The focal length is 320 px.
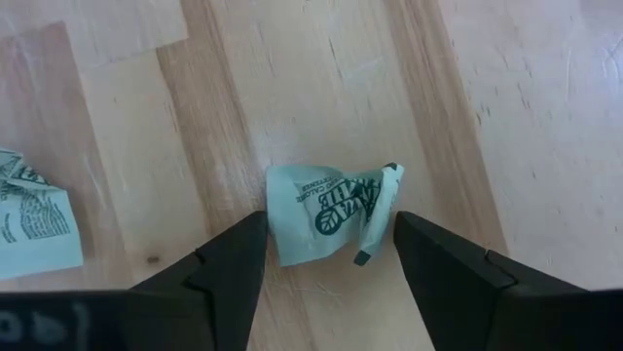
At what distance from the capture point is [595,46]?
0.354ft

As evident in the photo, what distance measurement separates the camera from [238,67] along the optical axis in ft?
0.374

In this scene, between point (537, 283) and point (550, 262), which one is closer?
point (537, 283)

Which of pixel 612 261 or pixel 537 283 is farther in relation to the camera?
pixel 612 261

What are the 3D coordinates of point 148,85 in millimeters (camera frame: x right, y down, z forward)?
(-59, -33, 116)

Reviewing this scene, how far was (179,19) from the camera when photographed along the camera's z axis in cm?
11.4

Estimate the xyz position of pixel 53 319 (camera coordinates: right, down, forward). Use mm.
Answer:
(-29, 16, 36)

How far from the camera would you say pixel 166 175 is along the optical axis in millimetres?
118

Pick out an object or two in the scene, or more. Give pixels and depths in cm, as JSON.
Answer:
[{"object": "crumpled pale green sweetener packet", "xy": [333, 219], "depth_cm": 10.7}, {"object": "wooden table", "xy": [506, 117], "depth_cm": 11.1}]

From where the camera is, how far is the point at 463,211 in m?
0.113

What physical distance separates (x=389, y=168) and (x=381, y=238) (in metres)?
0.024

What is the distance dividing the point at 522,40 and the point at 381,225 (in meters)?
0.081

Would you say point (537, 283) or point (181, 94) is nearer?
point (537, 283)

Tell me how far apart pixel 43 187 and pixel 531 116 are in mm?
176

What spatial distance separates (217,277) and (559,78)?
12.7 cm

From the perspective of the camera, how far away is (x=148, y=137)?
0.385ft

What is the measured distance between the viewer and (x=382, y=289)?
0.386 ft

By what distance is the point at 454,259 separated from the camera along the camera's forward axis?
0.239 feet
